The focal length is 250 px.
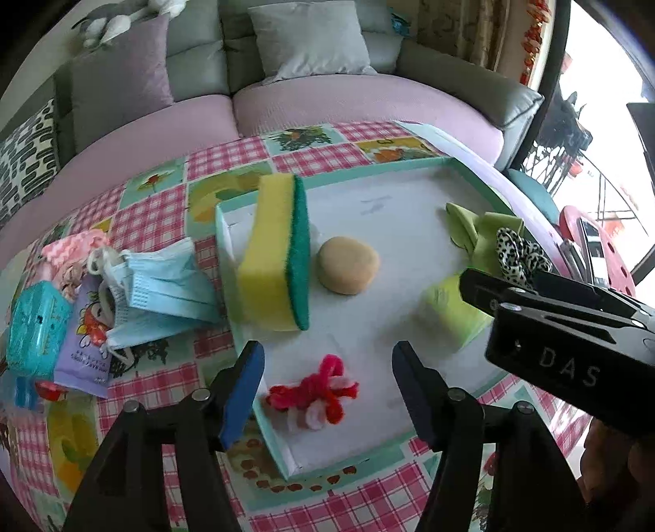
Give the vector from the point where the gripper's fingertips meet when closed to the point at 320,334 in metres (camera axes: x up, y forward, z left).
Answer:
(-0.004, 0.053, 0.004)

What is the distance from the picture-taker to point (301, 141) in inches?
13.66

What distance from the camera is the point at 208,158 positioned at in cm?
32.7

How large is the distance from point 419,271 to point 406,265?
0.042 feet

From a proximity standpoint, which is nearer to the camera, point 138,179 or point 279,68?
point 138,179

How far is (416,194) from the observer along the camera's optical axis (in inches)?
10.58

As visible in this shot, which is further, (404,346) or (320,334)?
(320,334)

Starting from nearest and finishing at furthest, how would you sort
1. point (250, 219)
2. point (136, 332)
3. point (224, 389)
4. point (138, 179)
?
point (224, 389)
point (136, 332)
point (250, 219)
point (138, 179)

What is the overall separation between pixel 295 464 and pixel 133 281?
6.21 inches

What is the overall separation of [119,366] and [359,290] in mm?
226

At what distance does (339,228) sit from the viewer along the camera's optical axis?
23.8 cm

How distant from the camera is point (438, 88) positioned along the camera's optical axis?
2.232 ft

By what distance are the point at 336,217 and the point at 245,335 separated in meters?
0.14

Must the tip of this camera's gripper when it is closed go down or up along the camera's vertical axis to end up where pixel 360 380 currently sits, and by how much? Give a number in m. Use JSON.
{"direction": "down", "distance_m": 0.034}

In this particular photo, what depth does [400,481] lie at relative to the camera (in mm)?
126

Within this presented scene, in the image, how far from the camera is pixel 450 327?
15.8 cm

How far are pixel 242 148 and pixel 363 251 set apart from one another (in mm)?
278

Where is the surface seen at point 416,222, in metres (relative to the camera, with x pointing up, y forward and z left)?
(0.062, 0.244, -0.094)

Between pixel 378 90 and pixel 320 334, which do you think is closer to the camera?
pixel 320 334

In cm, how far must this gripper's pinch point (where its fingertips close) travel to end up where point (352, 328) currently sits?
5.9

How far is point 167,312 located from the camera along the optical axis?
0.465ft

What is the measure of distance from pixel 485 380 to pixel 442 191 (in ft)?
0.73

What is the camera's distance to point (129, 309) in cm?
14.2

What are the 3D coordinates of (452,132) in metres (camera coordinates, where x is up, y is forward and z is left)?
(0.405, 0.530, -0.343)

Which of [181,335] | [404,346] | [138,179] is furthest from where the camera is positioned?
[138,179]

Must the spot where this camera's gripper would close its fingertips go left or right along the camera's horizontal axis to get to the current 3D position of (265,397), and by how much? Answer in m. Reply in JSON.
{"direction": "left", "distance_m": 0.041}

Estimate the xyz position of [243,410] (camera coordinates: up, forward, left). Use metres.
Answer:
(-0.048, 0.082, 0.031)
